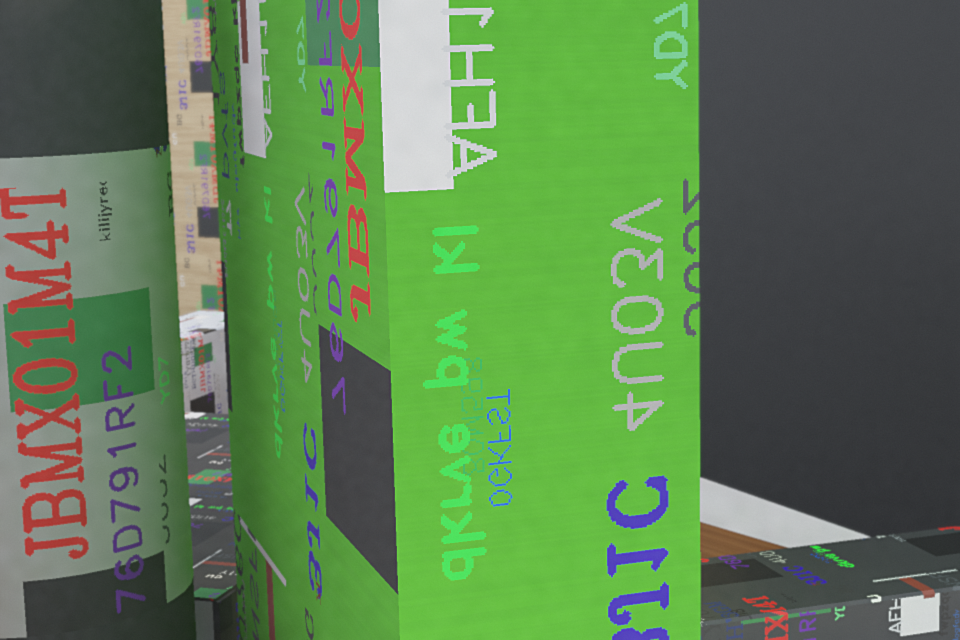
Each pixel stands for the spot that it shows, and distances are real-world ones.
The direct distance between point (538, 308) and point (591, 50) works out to 4.5 cm.
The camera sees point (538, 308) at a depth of 29.6 cm.
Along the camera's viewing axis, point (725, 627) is 39.3 cm out.
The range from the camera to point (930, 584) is 41.4 cm.
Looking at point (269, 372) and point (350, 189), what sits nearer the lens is point (350, 189).
